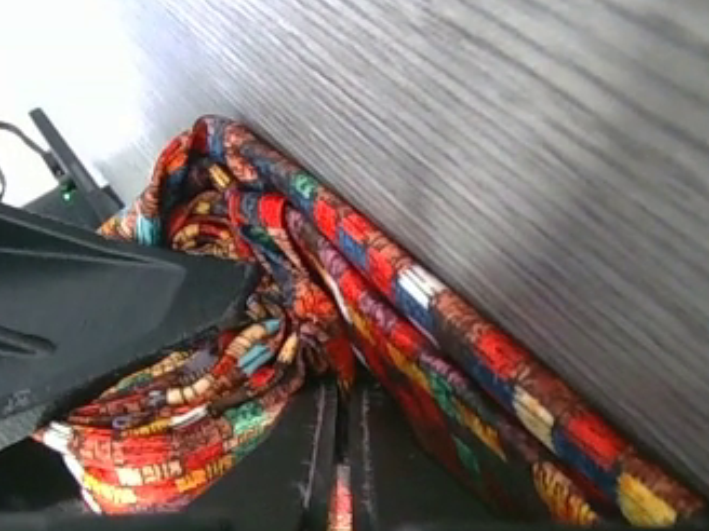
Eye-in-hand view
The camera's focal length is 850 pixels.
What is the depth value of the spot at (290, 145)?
Approx. 0.129 m.
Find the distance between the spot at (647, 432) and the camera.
Approx. 0.078 m.
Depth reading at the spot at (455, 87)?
Approx. 0.074 m.
